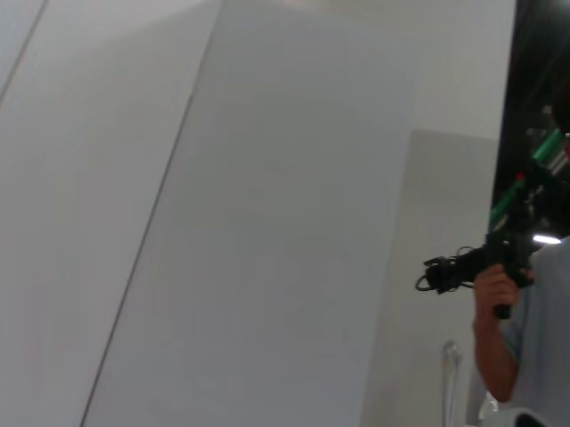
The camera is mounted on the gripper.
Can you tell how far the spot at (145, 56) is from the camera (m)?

0.745 m

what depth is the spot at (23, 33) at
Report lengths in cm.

52.0 cm

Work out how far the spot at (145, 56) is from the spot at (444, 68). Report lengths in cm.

141.9 cm

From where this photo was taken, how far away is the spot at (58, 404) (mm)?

681 mm

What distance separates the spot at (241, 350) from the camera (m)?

0.796 m

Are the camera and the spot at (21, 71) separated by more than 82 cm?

No

